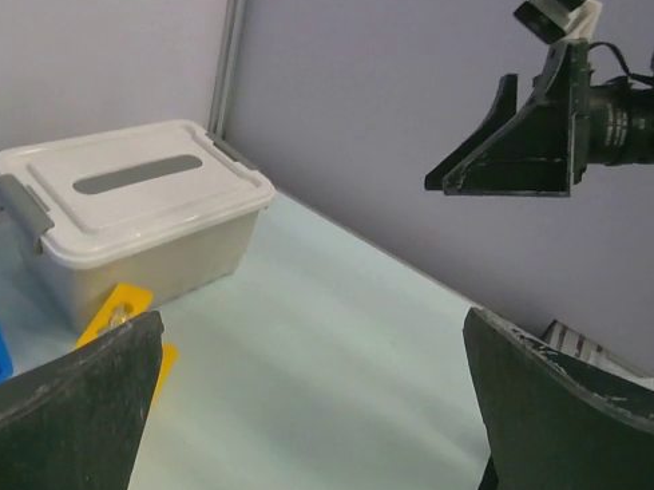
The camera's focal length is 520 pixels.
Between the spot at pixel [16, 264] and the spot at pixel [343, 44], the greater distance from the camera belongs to the spot at pixel [343, 44].
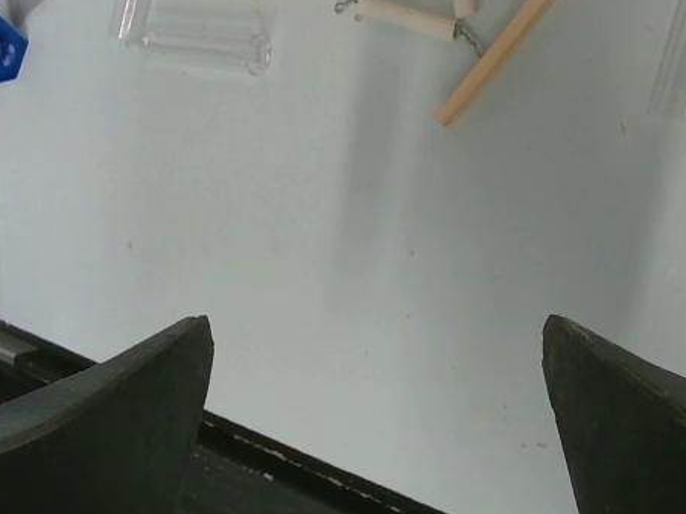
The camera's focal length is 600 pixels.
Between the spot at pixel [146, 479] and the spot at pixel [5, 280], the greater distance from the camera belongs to the spot at pixel [5, 280].
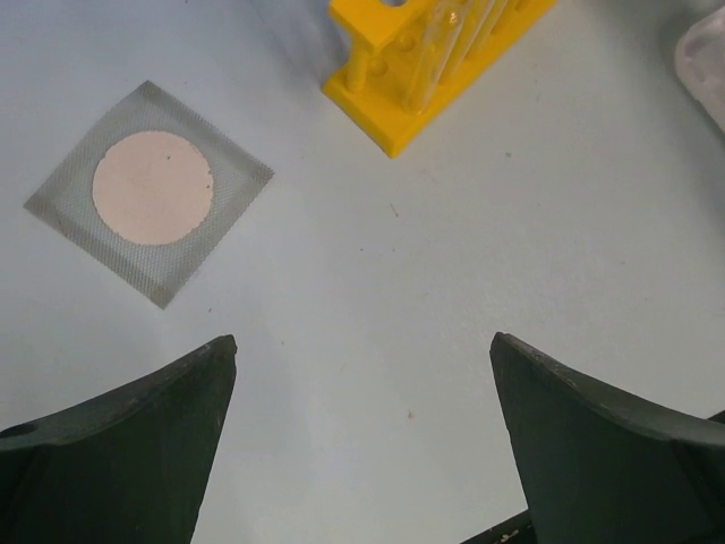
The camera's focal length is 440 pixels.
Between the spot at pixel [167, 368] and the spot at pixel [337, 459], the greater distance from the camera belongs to the spot at pixel [337, 459].
